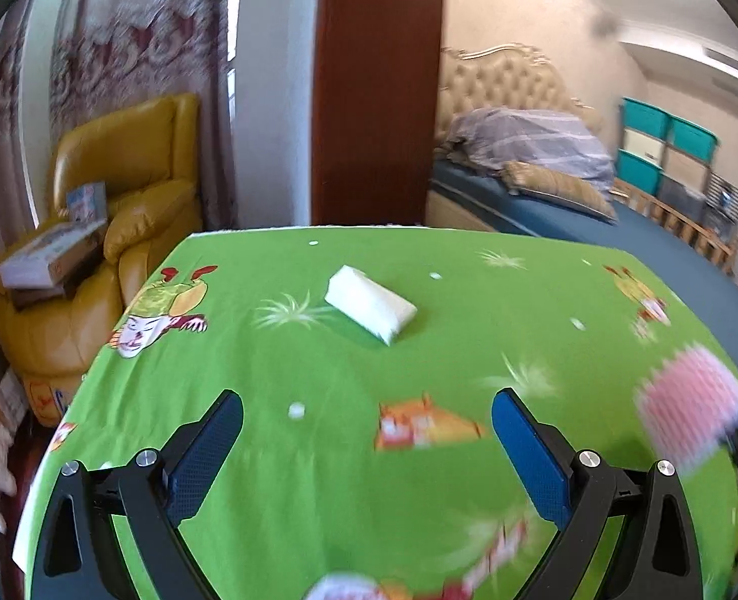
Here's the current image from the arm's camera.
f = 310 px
Q1. Need to know the nearer one: the spot at pixel (189,189) or the white wad seen at (370,303).
A1. white wad seen at (370,303)

Q2. Which object, the spot at pixel (277,198) or the spot at pixel (119,375), has more distance to the camera?
A2. spot at pixel (277,198)

Q3. Camera-wise, the spot at pixel (262,220) or the spot at pixel (425,324), which is closer?
A3. spot at pixel (425,324)

Q4. What depth would a depth sensor at the camera report for the spot at pixel (313,387)? Measure in millimetres. No need to be exact. Digits only.
A4. 203

Q5. Please report the distance between the lens and the spot at pixel (255,374). Measure in millimetres. No need to be exact. Digits only.
A5. 208

Q6. Not the pixel distance, the real one: how far is the spot at pixel (277,198) from the white wad seen at (370,303)? Measure in millimetres. No need to be exact. Digits only.
A6. 1296

